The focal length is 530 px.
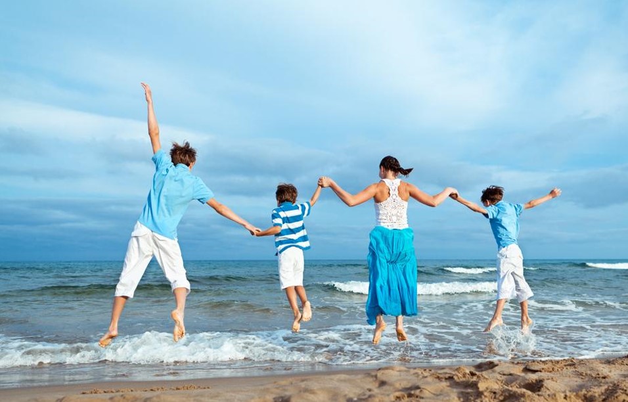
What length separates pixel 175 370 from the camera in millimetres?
6973

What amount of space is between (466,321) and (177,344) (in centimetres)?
628

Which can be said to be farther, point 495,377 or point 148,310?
point 148,310

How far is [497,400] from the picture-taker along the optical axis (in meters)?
3.94

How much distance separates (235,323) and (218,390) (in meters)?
6.60

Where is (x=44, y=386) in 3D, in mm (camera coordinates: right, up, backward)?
(-3029, -2084, -5949)

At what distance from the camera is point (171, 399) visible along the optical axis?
4320 mm

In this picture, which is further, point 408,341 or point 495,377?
point 408,341

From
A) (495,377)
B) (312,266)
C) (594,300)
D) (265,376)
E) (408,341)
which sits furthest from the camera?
(312,266)

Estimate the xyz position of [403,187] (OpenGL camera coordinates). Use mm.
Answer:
(1133, 170, -6695)

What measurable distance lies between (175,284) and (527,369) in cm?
379

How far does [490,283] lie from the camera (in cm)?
2500

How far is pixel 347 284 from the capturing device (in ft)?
71.0

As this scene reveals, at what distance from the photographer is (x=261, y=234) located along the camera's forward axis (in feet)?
21.7

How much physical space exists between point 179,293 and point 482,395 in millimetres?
3440

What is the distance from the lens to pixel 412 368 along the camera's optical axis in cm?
524

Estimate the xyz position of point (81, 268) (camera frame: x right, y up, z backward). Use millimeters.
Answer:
(-16372, -4747, -37344)

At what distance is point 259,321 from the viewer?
11.5 metres

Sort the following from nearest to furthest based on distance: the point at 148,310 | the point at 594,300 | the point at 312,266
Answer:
the point at 148,310
the point at 594,300
the point at 312,266

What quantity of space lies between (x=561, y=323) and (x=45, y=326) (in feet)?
35.4

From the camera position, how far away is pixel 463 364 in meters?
7.10

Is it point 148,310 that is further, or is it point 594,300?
point 594,300

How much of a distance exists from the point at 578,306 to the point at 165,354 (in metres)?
11.9
